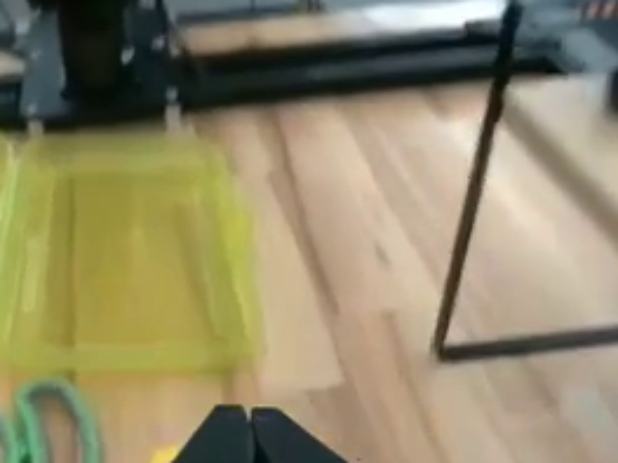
- Along the viewing direction, how far away is point x=433, y=287? In mm, please. Roughly is fine.
= 442
- Length of the straight line joining point x=151, y=99 and point x=433, y=287? In mm, please. Roughly is fine.
= 268
- From where this photo was taken, how far away is point x=290, y=116? In mm, please. Roughly is fine.
= 601
- Using depth, how far is point x=90, y=299 from point x=191, y=43? In mm, please. Roughly is fine.
= 318
- Which of point x=74, y=363 and point x=191, y=43 is the camera farther from?
= point x=191, y=43
- closer one? point x=90, y=299 / point x=151, y=99
= point x=90, y=299
- distance camera point x=245, y=45
In mm, please. Roughly is fine.
= 664
